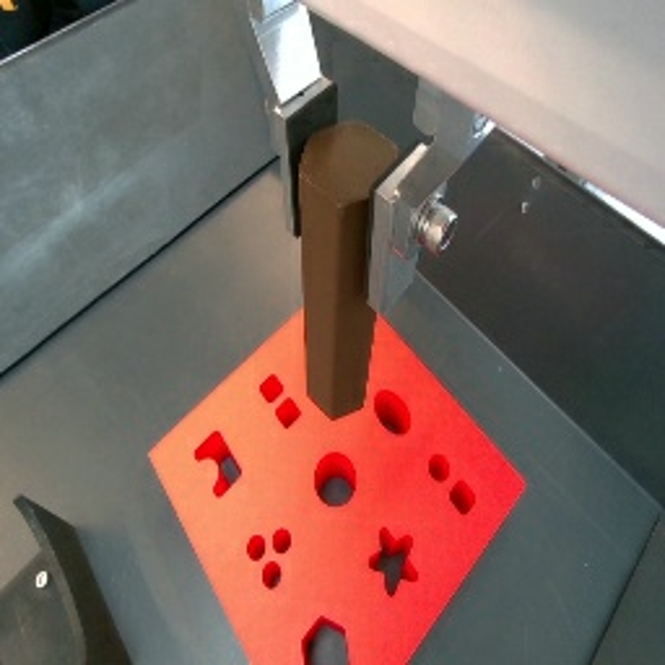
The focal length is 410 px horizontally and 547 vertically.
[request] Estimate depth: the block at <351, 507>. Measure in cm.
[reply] 32.9 centimetres
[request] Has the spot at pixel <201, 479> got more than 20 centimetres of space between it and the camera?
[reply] Yes
